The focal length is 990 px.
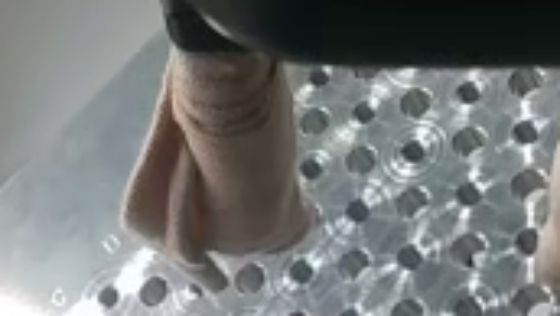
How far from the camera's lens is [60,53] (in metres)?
1.455

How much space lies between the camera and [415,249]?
0.738ft

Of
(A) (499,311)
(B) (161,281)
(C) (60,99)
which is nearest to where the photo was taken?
(A) (499,311)

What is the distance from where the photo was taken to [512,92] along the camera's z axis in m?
0.232

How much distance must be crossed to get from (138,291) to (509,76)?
0.109 metres

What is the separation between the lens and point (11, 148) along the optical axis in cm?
141.3

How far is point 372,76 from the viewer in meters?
0.255

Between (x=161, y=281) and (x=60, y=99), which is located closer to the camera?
(x=161, y=281)

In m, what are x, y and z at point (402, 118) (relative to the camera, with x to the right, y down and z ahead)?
(0.030, -0.010, 0.245)

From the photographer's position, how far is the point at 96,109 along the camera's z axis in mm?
301

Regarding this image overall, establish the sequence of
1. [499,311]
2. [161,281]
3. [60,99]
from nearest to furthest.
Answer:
1. [499,311]
2. [161,281]
3. [60,99]

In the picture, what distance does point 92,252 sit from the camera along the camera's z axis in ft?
0.900

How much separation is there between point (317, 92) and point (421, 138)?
3.6 centimetres

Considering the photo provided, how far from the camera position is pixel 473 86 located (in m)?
0.239

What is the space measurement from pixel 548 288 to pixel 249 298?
74mm

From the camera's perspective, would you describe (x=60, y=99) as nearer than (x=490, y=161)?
No

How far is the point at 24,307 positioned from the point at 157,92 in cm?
7.0

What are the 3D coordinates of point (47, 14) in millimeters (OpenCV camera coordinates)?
(-344, -213, 1514)

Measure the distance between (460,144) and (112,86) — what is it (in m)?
0.117

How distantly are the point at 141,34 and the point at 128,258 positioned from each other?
1158 millimetres

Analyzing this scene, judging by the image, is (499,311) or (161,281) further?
(161,281)

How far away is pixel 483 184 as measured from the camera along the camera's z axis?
8.83 inches

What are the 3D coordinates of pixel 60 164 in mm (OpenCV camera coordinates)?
(-64, 2, 297)
